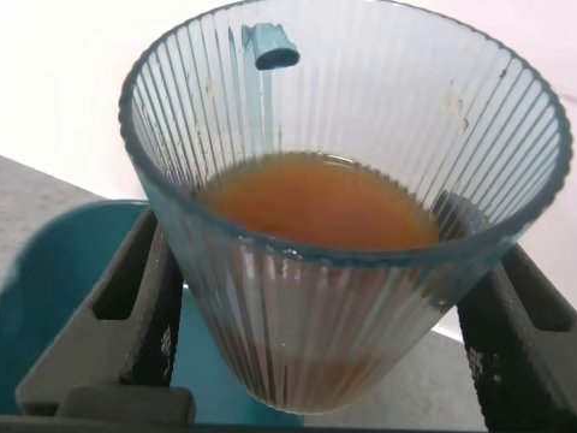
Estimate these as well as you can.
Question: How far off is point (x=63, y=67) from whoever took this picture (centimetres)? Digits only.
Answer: 35

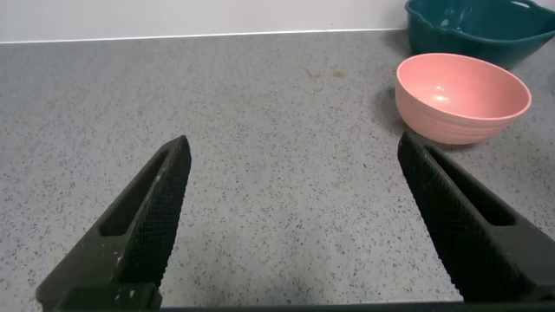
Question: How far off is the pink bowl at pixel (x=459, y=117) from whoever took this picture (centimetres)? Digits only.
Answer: 30

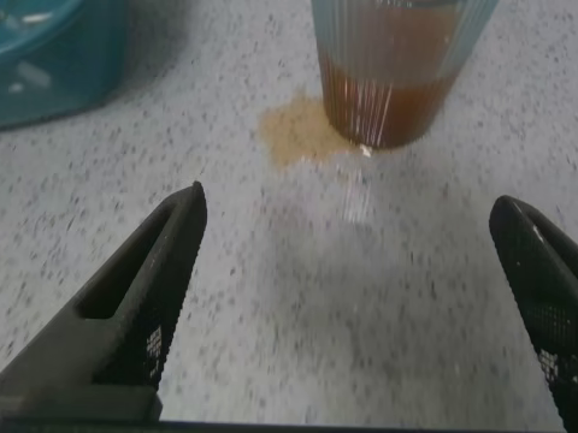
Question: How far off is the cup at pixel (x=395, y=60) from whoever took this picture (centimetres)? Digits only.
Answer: 16

